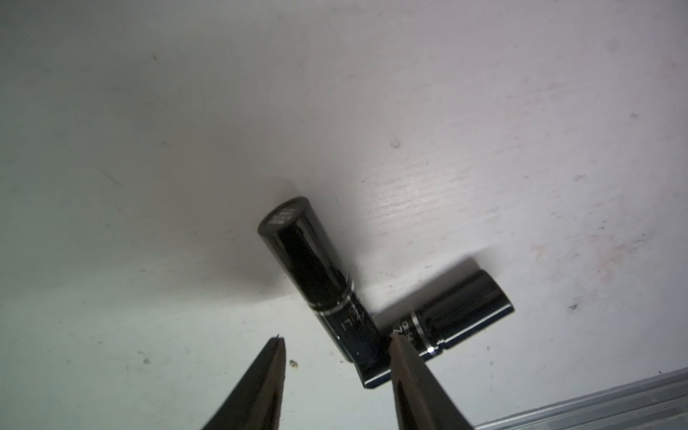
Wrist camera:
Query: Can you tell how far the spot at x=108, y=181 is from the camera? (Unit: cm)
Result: 8.4 centimetres.
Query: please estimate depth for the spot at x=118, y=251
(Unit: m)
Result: 0.095 metres.
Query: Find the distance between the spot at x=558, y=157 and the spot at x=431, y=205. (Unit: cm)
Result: 5.3 centimetres.
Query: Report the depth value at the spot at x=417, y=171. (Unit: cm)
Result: 9.3 centimetres.
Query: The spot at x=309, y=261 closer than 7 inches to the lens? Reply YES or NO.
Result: YES.
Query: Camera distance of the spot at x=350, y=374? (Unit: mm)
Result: 144 millimetres.
